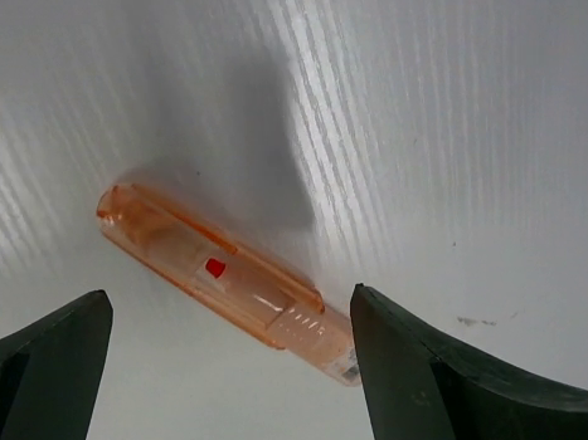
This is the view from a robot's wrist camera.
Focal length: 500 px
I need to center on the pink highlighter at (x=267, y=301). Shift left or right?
Right.
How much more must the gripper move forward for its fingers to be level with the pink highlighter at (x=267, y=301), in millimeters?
11 mm.
